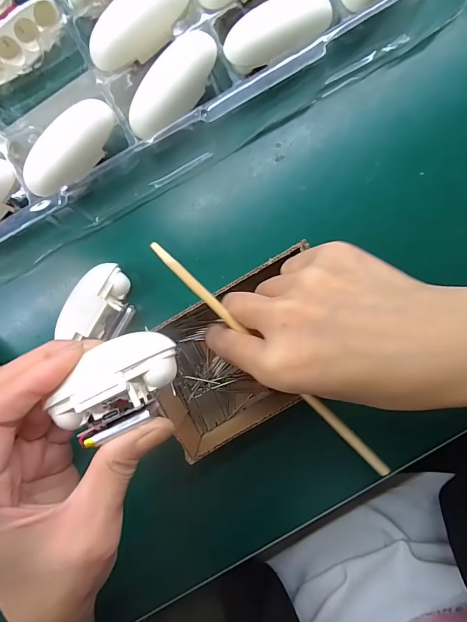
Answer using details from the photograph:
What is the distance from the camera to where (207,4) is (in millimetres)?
214

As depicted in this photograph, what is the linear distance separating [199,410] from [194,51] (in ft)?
0.71

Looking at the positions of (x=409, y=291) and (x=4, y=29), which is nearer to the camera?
(x=409, y=291)

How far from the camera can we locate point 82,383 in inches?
6.34

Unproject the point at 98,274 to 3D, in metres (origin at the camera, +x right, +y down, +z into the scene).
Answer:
(-0.084, -0.023, 0.233)

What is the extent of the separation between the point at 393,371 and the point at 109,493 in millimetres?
132

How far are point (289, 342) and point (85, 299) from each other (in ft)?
0.45

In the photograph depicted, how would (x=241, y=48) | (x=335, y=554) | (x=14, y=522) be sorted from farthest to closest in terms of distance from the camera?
(x=335, y=554) → (x=241, y=48) → (x=14, y=522)

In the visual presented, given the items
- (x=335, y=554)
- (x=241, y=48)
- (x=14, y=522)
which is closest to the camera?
(x=14, y=522)

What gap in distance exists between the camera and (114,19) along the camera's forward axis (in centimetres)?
20.7

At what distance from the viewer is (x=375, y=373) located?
15.5 cm

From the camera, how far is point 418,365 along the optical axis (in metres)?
0.15

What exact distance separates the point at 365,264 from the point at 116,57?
0.610 ft

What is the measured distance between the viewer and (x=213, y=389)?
9.86 inches

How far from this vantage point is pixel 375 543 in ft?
1.07

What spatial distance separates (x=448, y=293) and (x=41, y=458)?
208 mm

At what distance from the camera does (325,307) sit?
0.16 meters

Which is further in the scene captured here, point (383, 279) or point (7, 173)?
point (7, 173)

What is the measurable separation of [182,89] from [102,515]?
0.739 ft

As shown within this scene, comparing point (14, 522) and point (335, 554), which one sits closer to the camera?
point (14, 522)

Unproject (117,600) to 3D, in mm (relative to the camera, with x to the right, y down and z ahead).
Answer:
(-84, 210, 269)

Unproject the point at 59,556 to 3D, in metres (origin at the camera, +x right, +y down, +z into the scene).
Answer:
(-0.071, 0.100, 0.151)

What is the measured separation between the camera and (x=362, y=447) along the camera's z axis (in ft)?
0.72
